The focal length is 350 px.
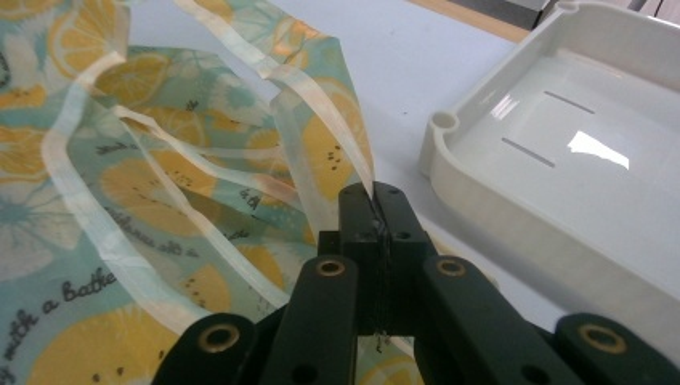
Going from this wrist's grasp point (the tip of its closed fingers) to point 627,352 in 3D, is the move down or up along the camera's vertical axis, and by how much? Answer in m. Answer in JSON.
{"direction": "down", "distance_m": 0.017}

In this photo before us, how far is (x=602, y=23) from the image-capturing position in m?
0.253

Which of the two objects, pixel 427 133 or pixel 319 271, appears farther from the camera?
pixel 427 133

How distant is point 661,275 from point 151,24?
16.31 inches

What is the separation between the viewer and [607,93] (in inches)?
9.79

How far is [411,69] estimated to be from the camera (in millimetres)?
274

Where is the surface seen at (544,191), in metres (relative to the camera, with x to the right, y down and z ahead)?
(0.120, 0.000, 0.203)

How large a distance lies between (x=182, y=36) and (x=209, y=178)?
20.7 cm

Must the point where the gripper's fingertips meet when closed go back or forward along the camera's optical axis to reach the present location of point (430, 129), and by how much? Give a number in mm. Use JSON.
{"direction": "forward", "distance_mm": 72}

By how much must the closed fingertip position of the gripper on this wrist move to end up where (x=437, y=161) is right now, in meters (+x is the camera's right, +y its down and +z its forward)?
(0.042, -0.023, 0.067)

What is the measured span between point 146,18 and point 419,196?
1.003ft

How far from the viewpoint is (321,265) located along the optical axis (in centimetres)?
7.2

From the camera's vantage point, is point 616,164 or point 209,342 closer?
point 209,342

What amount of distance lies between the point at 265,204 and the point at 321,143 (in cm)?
4.8

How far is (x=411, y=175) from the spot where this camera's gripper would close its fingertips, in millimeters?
111

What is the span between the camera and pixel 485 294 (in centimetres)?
6.2

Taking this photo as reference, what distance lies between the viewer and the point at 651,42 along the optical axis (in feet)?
0.792

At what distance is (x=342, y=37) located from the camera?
11.81 inches

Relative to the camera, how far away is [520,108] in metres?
0.240

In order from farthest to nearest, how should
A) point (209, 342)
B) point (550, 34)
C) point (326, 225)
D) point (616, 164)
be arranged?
1. point (550, 34)
2. point (616, 164)
3. point (326, 225)
4. point (209, 342)

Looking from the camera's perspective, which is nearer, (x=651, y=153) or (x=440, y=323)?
(x=440, y=323)

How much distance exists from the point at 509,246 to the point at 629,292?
5.0 cm

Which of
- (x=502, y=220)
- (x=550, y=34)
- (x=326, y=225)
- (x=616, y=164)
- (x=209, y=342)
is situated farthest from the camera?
(x=550, y=34)

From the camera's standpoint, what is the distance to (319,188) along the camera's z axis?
13.5 cm

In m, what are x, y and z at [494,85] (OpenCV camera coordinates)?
(0.097, -0.066, 0.217)

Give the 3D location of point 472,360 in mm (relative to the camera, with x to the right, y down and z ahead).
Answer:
(19, 24, 50)
